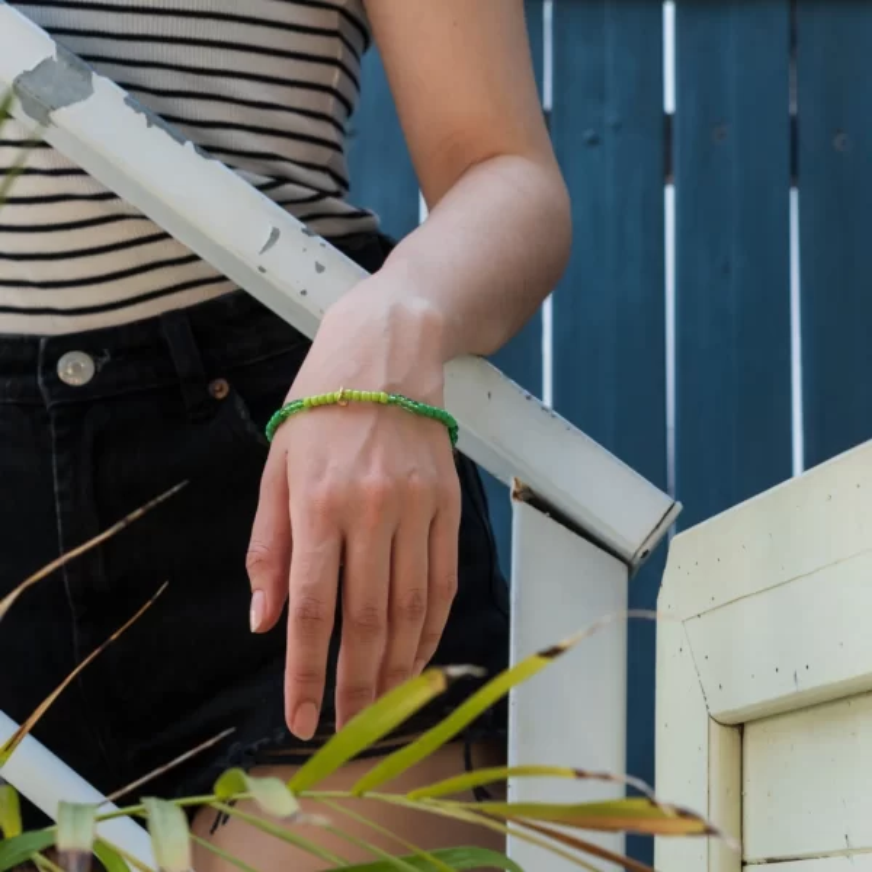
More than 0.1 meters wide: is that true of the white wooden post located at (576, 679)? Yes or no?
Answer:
No.
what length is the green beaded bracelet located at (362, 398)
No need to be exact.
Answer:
Probably 7 centimeters.
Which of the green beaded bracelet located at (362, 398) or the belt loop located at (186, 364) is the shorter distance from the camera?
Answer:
Closer: the green beaded bracelet
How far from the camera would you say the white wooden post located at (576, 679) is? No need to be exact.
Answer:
It's 88 centimeters away.
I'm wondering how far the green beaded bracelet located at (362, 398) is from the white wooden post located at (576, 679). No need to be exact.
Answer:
My estimate is 18 centimeters.
